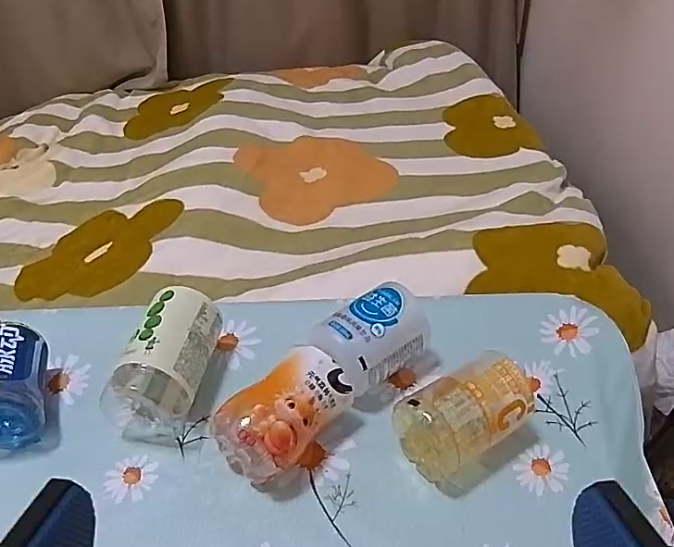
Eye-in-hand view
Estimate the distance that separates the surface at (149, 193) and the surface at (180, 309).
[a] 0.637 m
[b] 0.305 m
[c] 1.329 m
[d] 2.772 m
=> [a] 0.637 m
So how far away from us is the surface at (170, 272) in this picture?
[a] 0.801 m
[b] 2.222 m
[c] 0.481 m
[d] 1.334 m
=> [a] 0.801 m
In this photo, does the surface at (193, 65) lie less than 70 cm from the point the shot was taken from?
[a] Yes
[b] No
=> [b] No
